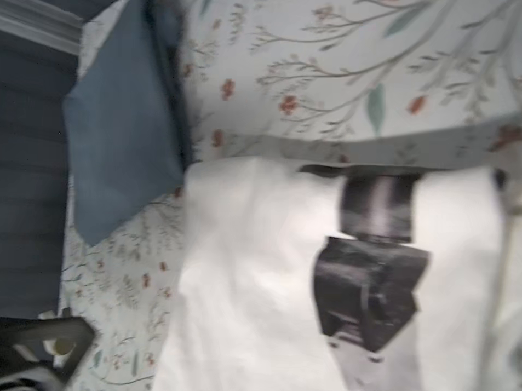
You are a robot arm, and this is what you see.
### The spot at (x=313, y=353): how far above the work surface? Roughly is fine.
25 millimeters

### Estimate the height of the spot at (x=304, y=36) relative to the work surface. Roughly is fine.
0 millimeters

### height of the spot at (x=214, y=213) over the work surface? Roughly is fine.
24 millimeters

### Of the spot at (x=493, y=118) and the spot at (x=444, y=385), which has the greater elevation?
The spot at (x=444, y=385)

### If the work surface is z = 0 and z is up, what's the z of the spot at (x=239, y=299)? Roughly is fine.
26 millimeters

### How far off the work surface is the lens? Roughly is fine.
202 millimeters

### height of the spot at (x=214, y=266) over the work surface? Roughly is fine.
26 millimeters

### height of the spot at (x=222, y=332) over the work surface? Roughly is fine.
28 millimeters

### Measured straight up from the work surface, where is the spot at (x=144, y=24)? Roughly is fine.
38 millimeters

